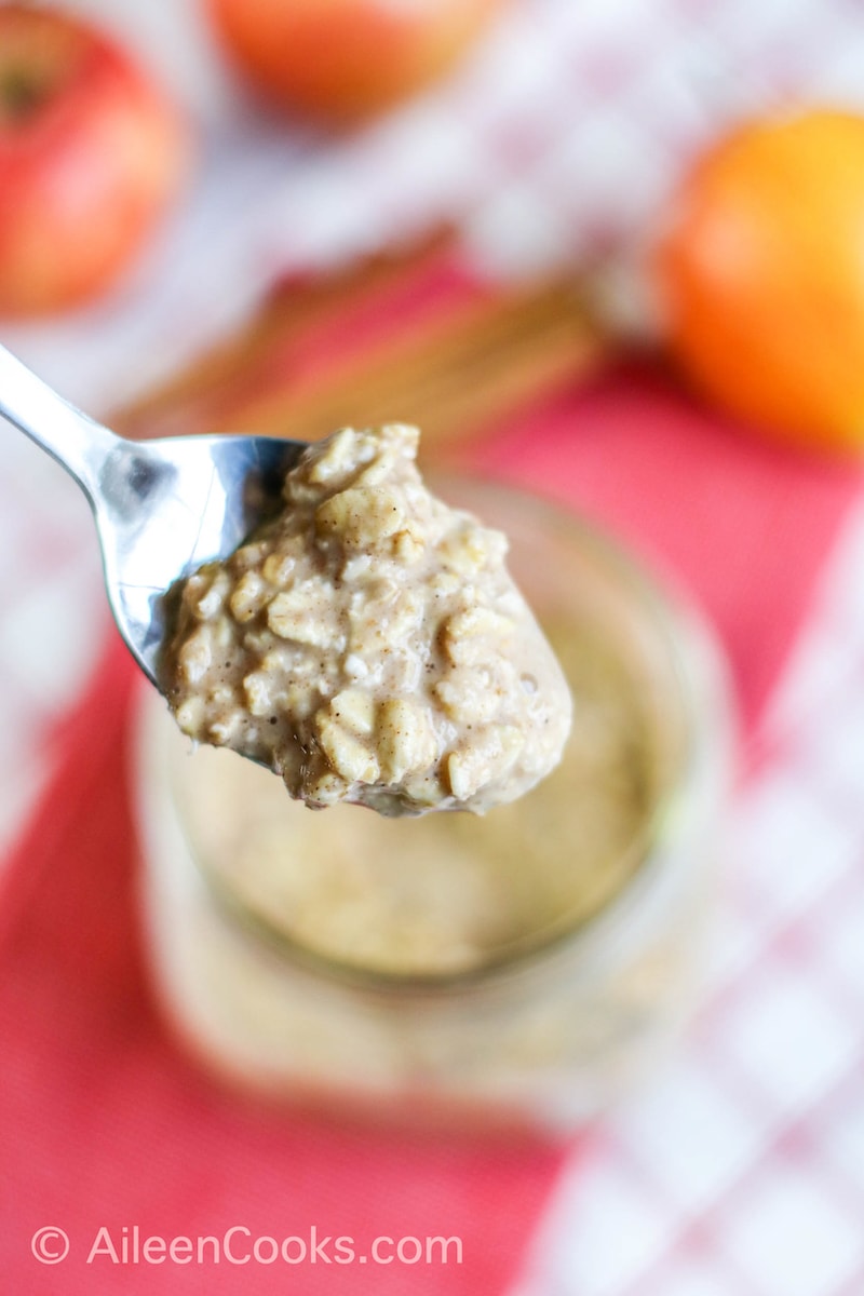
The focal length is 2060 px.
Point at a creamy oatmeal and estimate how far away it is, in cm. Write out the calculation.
Pixel: (372, 643)
Edge pixels: (235, 553), (551, 767)
Size in pixels = √((551 − 235)² + (767 − 553)²) = 382 px
Actual size ≈ 4.4 cm
Distance from the camera = focal length × actual size ÷ size in pixels = 2060 × 4.4 ÷ 382 = 23.7 cm
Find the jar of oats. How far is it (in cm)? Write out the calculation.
Pixel: (454, 893)
Edge pixels: (200, 1054), (723, 701)
Size in pixels = √((723 − 200)² + (1054 − 701)²) = 631 px
Actual size ≈ 9.4 cm
Distance from the camera = focal length × actual size ÷ size in pixels = 2060 × 9.4 ÷ 631 = 30.7 cm
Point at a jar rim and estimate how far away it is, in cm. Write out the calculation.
Pixel: (649, 829)
Edge pixels: (393, 993), (680, 592)
Size in pixels = √((680 − 393)² + (993 − 592)²) = 493 px
Actual size ≈ 7.3 cm
Distance from the camera = focal length × actual size ÷ size in pixels = 2060 × 7.3 ÷ 493 = 30.5 cm
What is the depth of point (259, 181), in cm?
38.9
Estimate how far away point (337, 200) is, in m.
0.389
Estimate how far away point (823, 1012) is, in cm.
33.8
